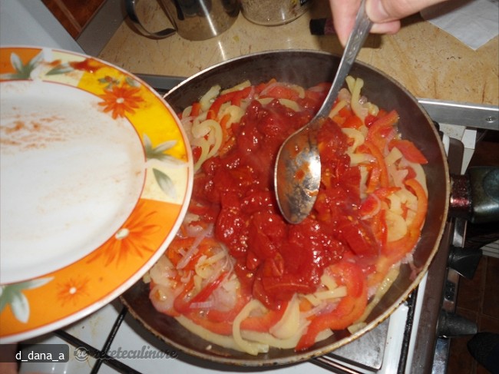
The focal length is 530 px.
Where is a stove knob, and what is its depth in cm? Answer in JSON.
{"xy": [454, 326], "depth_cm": 47.4}
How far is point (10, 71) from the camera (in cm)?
43.6
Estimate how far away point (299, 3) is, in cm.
63.7
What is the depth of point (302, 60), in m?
0.527
